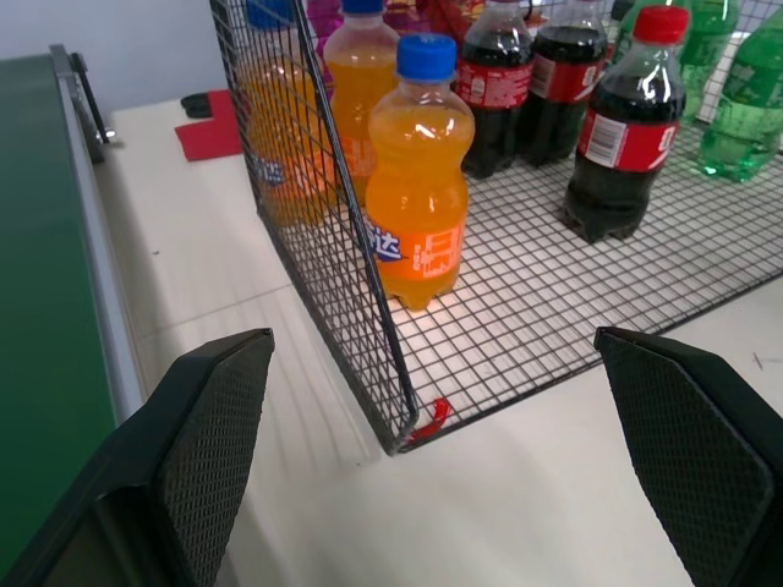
Input: More than 0.01 m wide: is that true of the white barcode label at pixel (607, 135)?
Output: yes
Input: Say the depth of the white barcode label at pixel (607, 135). A rough figure will do.
Output: Roughly 0.31 m from the viewpoint.
